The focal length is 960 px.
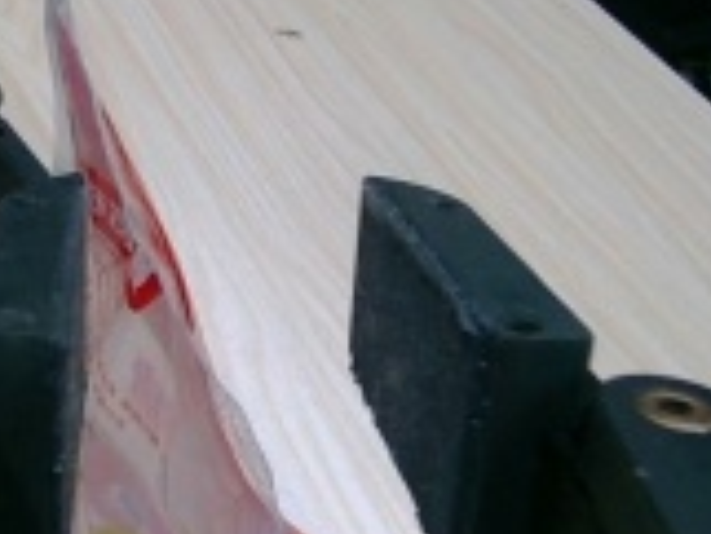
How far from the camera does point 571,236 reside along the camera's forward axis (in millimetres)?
486

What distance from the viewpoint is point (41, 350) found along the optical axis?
69 mm

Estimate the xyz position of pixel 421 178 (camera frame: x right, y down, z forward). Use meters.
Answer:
(0.030, -0.043, 0.479)

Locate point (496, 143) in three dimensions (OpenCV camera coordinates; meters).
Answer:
(0.069, -0.064, 0.513)

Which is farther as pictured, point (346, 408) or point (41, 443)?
point (346, 408)

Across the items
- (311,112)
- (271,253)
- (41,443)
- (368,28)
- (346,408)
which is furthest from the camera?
(368,28)

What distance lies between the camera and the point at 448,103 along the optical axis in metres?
0.522

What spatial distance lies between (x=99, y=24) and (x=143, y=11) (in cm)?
2.9

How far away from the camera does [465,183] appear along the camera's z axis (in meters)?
0.486

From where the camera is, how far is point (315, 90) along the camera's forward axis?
1.630 ft

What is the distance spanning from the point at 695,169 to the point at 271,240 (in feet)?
0.814

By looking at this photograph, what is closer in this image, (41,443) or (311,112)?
(41,443)

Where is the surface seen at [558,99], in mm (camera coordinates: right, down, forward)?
(107, -93, 556)

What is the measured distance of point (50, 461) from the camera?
0.072 metres

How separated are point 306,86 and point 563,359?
1.414 ft

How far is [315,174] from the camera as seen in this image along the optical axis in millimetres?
458

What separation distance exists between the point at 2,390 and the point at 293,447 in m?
0.299

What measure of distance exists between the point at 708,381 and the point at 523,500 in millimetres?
393

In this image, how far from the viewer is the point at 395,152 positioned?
0.486 metres

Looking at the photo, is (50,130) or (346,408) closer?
(346,408)

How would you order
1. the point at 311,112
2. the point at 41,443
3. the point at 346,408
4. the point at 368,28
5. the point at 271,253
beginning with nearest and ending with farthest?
the point at 41,443, the point at 346,408, the point at 271,253, the point at 311,112, the point at 368,28

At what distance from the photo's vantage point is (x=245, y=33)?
50.9 centimetres
